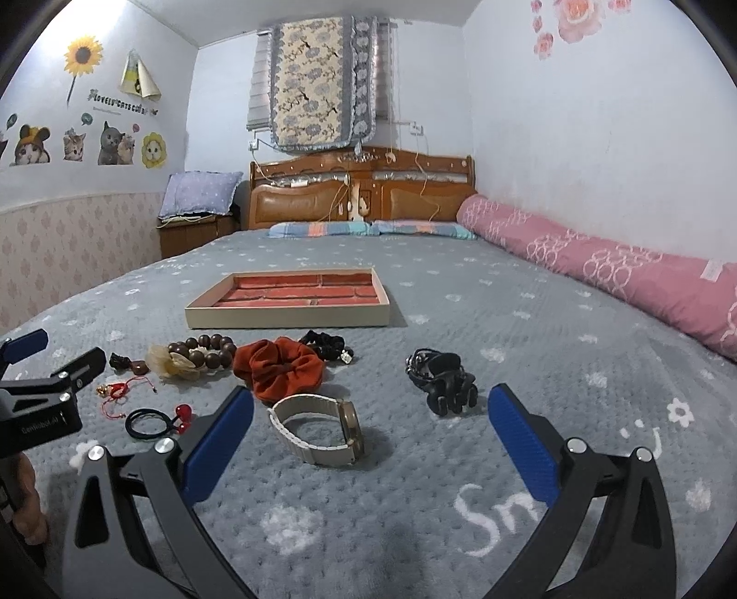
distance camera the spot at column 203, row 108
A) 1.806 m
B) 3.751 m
A) 1.806 m
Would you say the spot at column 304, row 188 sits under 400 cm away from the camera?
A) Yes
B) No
A) Yes
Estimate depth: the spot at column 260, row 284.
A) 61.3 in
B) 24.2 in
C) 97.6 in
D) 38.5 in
B) 24.2 in
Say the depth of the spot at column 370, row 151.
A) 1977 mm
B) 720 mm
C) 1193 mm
A) 1977 mm
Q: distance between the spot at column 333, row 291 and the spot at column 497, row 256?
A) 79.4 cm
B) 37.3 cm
A) 79.4 cm
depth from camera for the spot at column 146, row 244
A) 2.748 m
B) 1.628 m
B) 1.628 m
